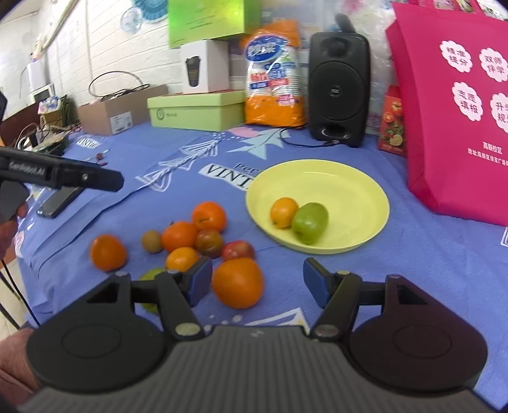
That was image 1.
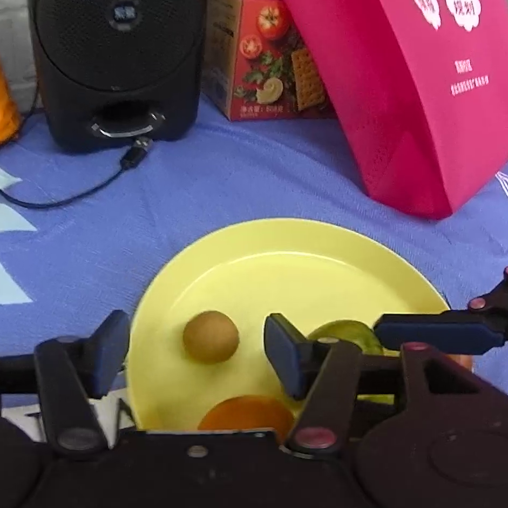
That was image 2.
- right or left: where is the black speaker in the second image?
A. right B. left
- B. left
